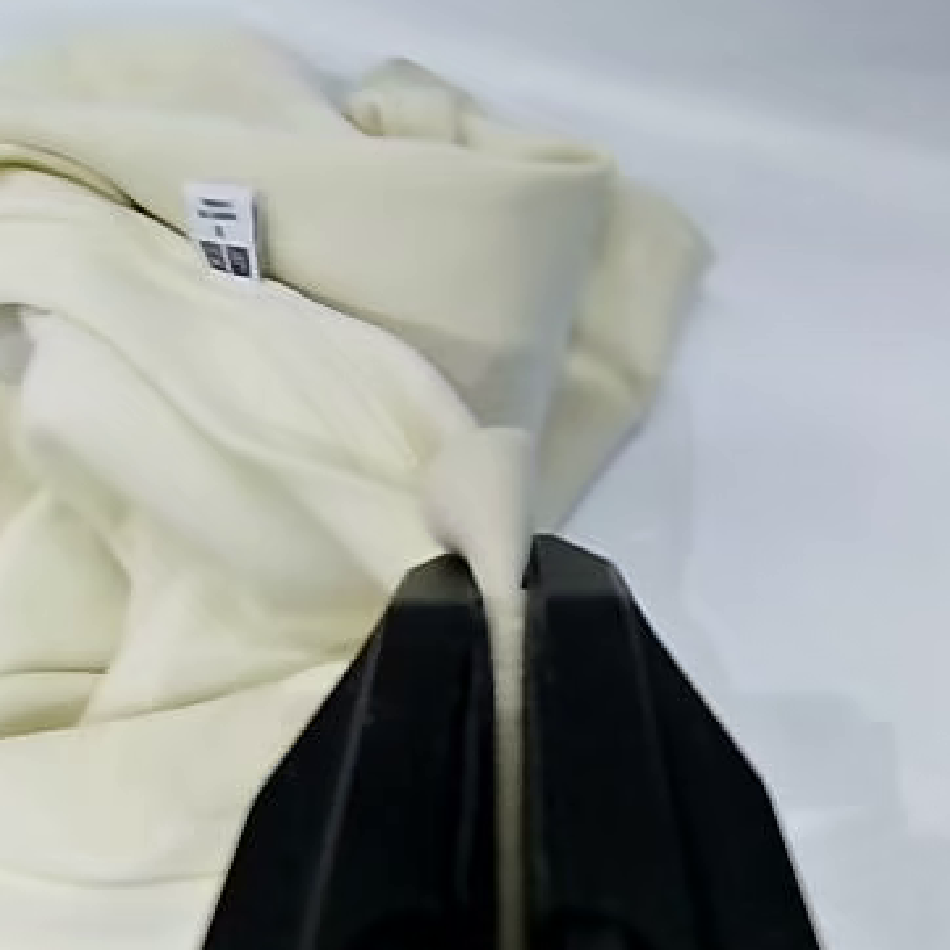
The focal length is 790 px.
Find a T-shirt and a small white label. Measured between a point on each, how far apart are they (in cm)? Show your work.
T-shirt: at (208, 486), depth ≈ 11.5 cm
Small white label: at (224, 227), depth ≈ 13.4 cm
Gap across the image ≈ 4.6 cm
Depth gap = 13.4 − 11.5 = 1.9 cm
Distance = √(gap across the image² + depth gap²) = √(4.6² + 1.9²) = 5.0 cm
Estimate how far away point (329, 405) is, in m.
0.12
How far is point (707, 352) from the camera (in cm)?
20.0
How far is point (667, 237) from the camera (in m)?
0.19
